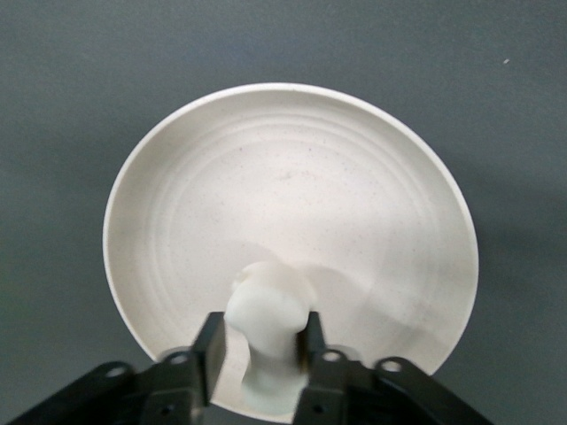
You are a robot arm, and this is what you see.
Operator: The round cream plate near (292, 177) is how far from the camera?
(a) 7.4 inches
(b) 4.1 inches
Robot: (a)
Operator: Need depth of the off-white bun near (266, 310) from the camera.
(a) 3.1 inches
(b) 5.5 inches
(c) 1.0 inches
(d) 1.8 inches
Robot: (b)
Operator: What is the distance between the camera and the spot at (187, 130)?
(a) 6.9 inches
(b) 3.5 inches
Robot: (a)
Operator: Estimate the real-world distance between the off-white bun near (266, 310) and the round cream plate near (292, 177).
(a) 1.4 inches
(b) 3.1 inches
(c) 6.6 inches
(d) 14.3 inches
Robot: (b)
